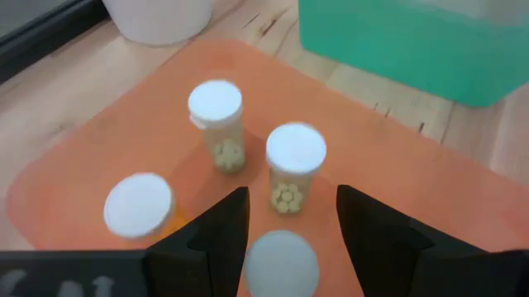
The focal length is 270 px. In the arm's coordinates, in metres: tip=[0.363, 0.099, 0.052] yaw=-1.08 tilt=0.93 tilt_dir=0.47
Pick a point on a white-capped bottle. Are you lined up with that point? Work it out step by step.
White-capped bottle: pixel (281, 263)
Going straight down, the gripper lands at: (281, 238)
Gap right in the picture ≈ -0.006 m
Gap up in the picture ≈ -0.026 m
Picture right, in the arm's axes = (cos(yaw), sin(yaw)) = (cos(-1.08), sin(-1.08)) = (0.471, -0.882)
Picture up, in the arm's axes = (-sin(yaw), cos(yaw)) = (0.882, 0.471)
Move = gap right * picture right + gap up * picture up = -0.006 * (0.471, -0.882) + (-0.026) * (0.882, 0.471) = (-0.026, -0.007) m
Goal = tip + move = (0.363, 0.099) + (-0.026, -0.007) = (0.337, 0.092) m
Distance to move = sqrt((-0.026)^2 + (-0.007)^2) = 0.027 m
Lined up (within 0.02 m)? 0.027 >= 0.02, so no
